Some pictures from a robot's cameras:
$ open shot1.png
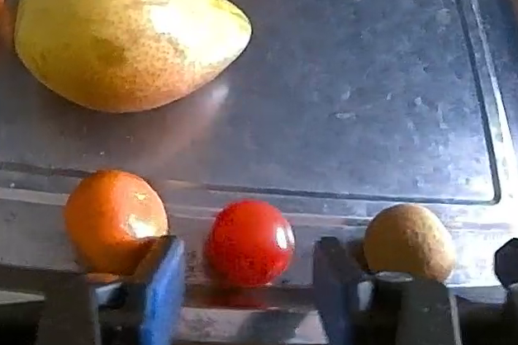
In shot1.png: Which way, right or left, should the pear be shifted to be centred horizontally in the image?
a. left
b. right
b. right
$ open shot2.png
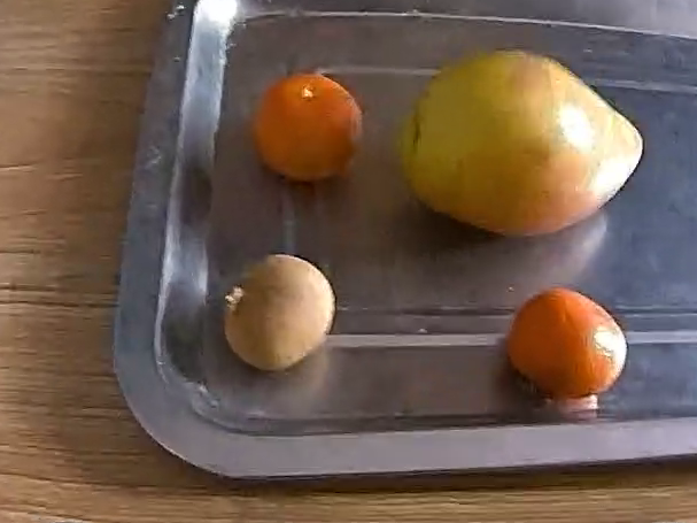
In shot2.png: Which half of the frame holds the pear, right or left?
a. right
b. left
a. right
